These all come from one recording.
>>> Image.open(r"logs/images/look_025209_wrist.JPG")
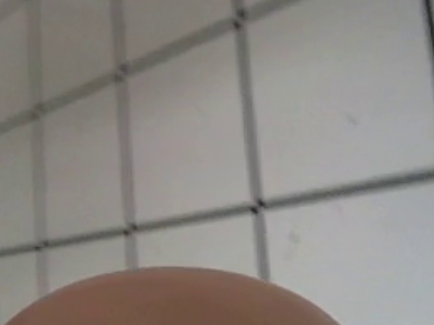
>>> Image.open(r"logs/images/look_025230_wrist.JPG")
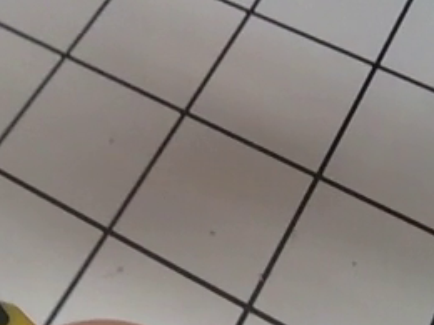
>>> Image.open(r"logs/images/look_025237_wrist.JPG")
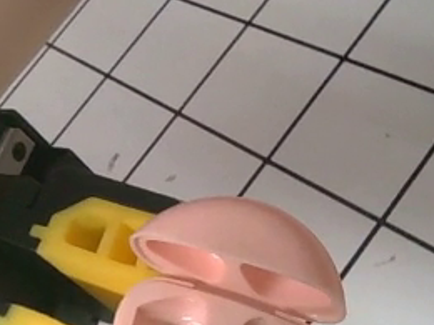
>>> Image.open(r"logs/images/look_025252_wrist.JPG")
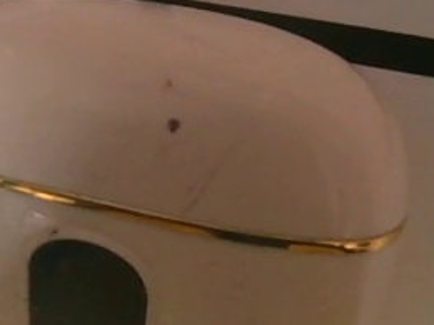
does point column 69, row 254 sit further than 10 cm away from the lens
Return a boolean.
false
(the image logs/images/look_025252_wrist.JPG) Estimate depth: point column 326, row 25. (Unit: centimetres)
approximately 7.1 cm
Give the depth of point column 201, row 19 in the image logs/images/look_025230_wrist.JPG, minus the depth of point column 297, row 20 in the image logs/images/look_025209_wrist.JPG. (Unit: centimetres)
16.7 cm
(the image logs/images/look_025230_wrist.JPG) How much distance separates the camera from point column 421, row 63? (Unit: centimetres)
approximately 48.4 cm
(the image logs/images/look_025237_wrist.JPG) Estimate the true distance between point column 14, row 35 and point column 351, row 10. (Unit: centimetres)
approximately 38.9 cm
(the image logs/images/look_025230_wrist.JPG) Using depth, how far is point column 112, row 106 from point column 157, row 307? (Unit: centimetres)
approximately 14.7 cm
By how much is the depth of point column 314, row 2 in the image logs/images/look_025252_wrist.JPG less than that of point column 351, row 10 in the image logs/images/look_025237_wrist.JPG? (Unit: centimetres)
46.7 cm
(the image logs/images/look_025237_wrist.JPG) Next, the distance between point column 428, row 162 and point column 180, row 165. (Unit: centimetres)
approximately 18.7 cm
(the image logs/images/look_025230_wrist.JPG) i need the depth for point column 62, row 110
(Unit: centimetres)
approximately 45.4 cm
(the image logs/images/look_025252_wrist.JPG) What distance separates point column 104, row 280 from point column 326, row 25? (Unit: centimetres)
approximately 3.5 cm
